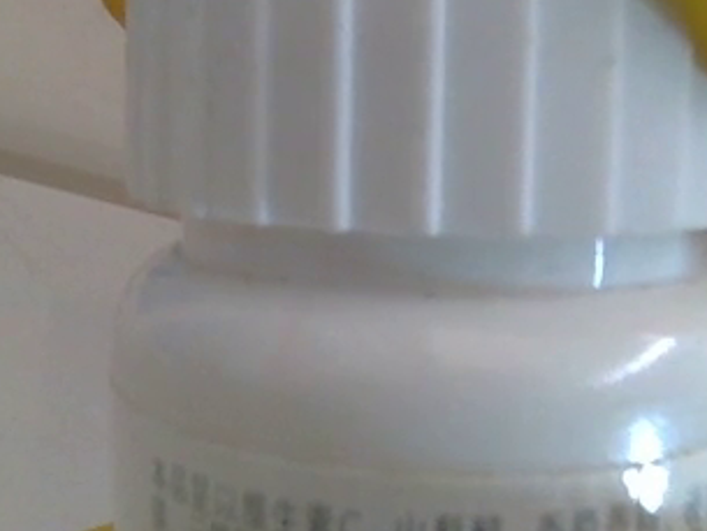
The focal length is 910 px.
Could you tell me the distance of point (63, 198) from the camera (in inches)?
24.01

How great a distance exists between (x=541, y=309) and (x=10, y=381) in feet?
1.410

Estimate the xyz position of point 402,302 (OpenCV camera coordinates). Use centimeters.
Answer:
(0.3, 0.2, 5.0)

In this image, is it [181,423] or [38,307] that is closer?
[181,423]

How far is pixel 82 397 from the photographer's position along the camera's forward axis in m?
0.443

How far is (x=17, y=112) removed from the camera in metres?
0.658

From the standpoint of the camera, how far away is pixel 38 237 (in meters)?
0.560

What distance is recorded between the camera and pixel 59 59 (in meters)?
0.641

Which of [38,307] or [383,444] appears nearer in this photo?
[383,444]

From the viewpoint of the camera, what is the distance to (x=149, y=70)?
0.184 feet

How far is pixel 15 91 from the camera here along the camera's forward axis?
2.140ft

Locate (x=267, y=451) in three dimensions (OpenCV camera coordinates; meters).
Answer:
(-0.005, 0.010, 0.050)

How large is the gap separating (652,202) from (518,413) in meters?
0.013

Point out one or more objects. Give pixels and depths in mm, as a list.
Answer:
- white bottle [432,439]: 48 mm
- ribbed white cap [432,68]: 45 mm

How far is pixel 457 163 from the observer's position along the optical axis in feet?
0.151

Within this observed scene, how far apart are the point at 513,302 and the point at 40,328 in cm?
46.5

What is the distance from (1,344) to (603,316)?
1.491 ft
